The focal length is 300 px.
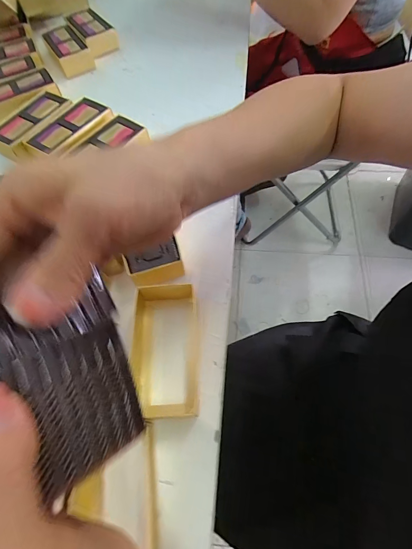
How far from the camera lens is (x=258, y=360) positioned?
1.360ft

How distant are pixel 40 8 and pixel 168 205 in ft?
2.356

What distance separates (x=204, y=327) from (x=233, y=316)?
2.507 feet

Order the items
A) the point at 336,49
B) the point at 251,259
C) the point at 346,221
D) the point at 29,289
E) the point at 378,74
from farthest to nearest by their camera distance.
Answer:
the point at 346,221 > the point at 251,259 > the point at 336,49 > the point at 378,74 > the point at 29,289

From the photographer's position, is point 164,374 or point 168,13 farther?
point 168,13

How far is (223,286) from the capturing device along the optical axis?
318mm

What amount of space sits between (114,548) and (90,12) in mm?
756

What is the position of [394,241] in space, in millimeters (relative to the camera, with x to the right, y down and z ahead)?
(714, -125, 1140)

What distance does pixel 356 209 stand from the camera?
122.3 cm

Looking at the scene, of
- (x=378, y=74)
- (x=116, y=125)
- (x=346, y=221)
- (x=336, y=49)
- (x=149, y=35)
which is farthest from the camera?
(x=346, y=221)

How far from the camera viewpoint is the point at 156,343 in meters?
0.290

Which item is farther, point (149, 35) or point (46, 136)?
point (149, 35)

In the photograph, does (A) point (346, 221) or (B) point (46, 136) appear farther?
(A) point (346, 221)

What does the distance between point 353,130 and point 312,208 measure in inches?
29.27

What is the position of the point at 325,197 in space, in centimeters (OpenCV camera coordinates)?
(37.1, -24.0, 93.1)

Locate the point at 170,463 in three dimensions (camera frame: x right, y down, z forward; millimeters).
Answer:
(-29, 155, 245)

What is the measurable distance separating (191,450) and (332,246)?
106.6 centimetres

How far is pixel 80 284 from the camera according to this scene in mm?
131

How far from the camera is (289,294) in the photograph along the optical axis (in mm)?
1084

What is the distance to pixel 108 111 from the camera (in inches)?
16.45

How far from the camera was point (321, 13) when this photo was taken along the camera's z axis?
565 mm

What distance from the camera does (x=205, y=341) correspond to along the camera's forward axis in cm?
29.0

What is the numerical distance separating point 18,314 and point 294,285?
41.82 inches
